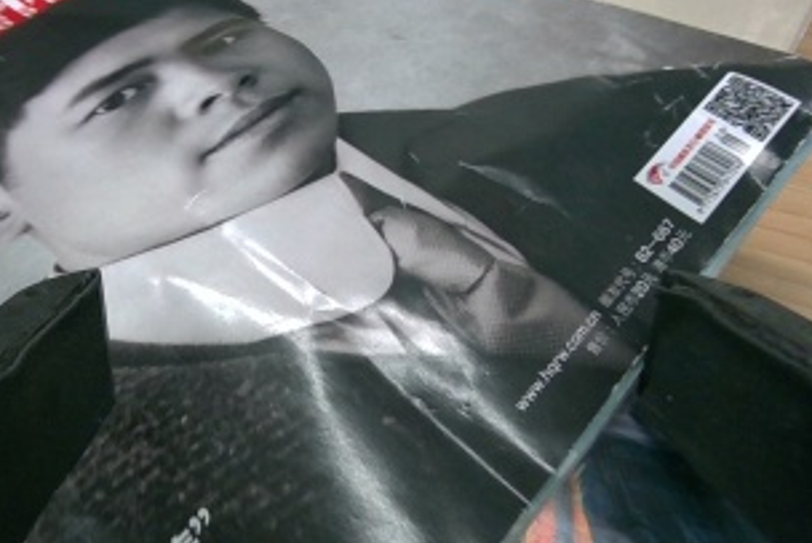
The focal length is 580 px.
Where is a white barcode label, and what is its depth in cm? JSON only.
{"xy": [695, 169], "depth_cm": 10.7}
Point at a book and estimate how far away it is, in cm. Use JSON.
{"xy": [380, 159], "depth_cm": 12.5}
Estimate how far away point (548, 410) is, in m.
0.088
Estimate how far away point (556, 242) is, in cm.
10.2
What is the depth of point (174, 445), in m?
0.091
